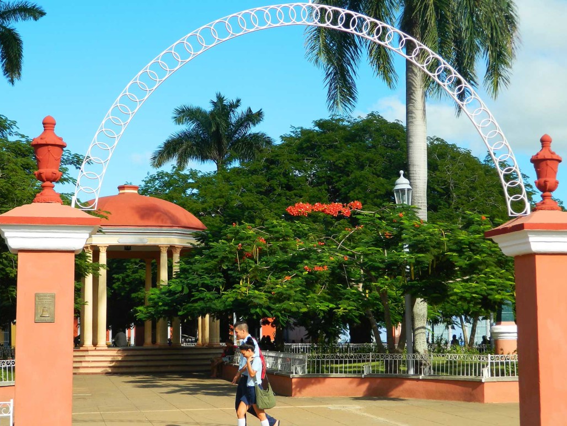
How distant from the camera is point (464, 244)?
14.3m

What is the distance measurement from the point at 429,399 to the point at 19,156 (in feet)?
48.8

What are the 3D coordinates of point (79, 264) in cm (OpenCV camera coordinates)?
(-632, 159, 2382)

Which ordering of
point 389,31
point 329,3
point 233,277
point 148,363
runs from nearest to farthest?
point 389,31 → point 329,3 → point 233,277 → point 148,363

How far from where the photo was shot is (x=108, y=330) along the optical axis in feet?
163

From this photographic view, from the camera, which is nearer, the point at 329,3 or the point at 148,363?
the point at 329,3

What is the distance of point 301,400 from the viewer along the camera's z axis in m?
15.7

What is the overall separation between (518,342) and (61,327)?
16.6ft

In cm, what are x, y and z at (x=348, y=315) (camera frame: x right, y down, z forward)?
(162, 255, 1917)

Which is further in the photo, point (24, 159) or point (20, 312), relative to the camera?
point (24, 159)

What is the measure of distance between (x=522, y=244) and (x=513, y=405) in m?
6.82

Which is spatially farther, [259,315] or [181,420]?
[259,315]

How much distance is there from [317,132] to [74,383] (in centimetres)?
1636

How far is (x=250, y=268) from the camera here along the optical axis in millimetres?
19979

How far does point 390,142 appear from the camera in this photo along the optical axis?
110 ft

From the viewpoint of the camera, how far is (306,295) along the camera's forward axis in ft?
55.6

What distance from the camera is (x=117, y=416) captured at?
13603 millimetres

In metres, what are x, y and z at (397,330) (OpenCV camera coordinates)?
(6.94, 7.09, 46.49)

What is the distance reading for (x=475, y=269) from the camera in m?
14.5

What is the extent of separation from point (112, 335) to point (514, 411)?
41.9 metres

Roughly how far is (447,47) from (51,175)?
12.2 meters

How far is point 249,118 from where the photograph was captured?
4152cm

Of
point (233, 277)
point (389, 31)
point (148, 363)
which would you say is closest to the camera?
point (389, 31)
